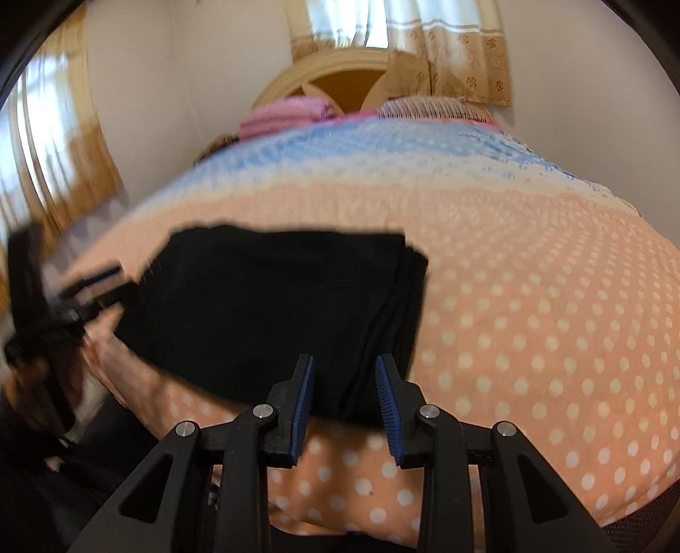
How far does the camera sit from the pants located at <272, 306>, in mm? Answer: The z-distance from the camera to the pants located at <272, 306> is 179 mm.
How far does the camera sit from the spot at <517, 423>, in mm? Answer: The z-distance from the camera to the spot at <517, 423> is 109 mm.
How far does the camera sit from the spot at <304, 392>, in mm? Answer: The z-distance from the camera to the spot at <304, 392> is 88 mm.
